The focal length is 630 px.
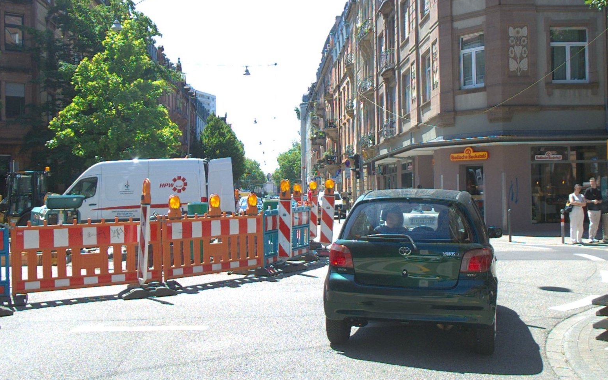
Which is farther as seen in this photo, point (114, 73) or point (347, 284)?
point (114, 73)

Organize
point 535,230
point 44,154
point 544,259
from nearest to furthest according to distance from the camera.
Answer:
point 544,259
point 535,230
point 44,154

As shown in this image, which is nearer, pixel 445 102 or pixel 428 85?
pixel 445 102

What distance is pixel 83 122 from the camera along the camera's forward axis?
27792 millimetres

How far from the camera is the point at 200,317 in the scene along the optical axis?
7443 millimetres

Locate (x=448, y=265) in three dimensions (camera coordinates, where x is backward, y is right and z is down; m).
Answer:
(-5.55, 1.26, 0.62)

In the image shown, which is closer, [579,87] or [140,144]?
[579,87]

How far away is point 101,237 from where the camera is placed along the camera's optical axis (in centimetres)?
957

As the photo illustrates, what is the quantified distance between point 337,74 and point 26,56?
1343 inches

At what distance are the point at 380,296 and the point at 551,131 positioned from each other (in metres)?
19.8

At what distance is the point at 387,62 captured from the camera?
36.7m

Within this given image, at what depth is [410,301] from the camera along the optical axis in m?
5.67

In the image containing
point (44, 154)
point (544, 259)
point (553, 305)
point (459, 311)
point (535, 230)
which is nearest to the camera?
point (459, 311)

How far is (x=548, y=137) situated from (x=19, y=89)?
27.2m

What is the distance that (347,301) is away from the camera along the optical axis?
5720 millimetres

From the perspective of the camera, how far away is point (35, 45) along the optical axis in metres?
35.7

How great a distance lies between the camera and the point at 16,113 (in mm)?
39654

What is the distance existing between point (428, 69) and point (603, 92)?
7.48 m

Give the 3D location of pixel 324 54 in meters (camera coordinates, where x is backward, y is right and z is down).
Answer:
(-77.63, 2.50, -15.80)

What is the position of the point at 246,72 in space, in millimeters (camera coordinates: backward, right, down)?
(-39950, -3643, -7055)

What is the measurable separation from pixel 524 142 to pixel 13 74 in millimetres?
26430

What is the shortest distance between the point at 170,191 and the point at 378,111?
22045mm

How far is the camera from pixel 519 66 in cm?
2330
